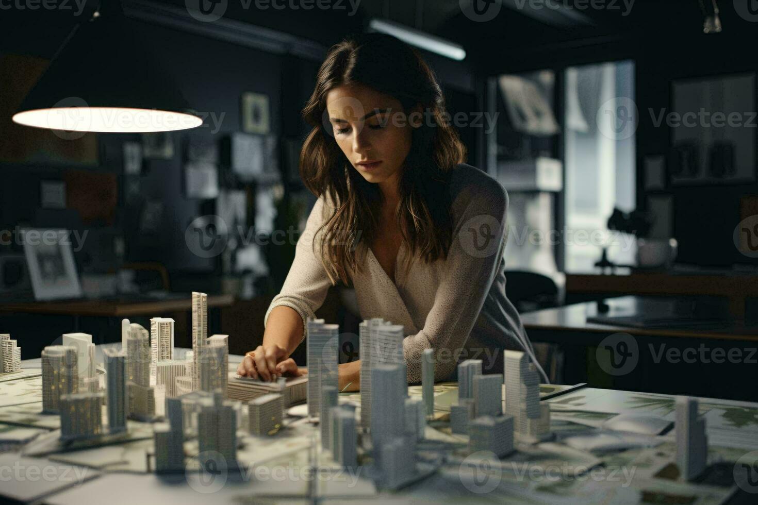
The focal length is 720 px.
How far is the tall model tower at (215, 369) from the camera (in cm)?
114.4
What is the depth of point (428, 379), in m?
1.140
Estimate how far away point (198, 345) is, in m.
1.345
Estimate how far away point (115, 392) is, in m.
1.051
